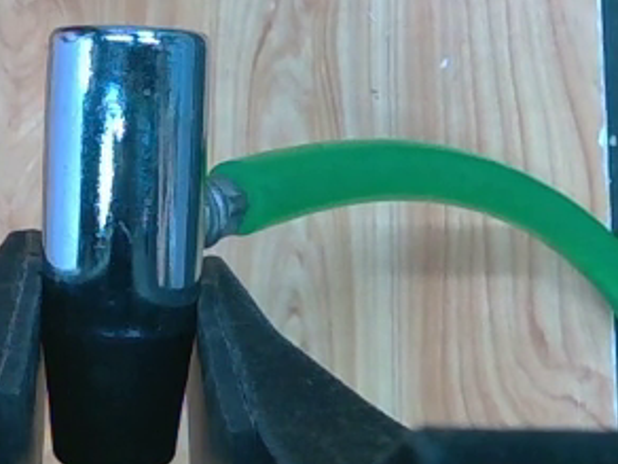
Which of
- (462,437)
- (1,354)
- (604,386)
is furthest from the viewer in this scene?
(604,386)

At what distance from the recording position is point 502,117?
0.25 meters

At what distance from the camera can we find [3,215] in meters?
0.28

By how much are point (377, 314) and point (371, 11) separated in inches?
3.25

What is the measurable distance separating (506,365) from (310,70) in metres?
0.09

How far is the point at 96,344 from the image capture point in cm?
11.4

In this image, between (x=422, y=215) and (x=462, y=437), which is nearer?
(x=462, y=437)

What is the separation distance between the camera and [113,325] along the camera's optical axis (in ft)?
0.37

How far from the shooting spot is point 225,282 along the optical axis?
0.413ft

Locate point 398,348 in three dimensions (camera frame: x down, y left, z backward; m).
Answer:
(0.030, -0.022, -0.256)

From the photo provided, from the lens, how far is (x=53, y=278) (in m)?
0.12

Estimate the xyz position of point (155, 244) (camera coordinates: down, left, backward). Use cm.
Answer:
(0.2, 2.0, -11.4)

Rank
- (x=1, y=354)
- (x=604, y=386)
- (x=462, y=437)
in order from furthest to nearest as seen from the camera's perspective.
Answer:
(x=604, y=386) > (x=1, y=354) > (x=462, y=437)

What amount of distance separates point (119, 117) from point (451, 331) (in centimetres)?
15.8

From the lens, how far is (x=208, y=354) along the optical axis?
10.3cm

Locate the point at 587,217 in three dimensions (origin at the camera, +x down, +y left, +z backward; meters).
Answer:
(-0.004, -0.062, -0.224)

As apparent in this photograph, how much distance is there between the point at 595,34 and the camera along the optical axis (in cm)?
24.3

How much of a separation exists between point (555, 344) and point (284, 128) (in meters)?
0.09

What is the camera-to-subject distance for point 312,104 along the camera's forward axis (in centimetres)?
25.9

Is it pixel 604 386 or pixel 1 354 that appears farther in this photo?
pixel 604 386
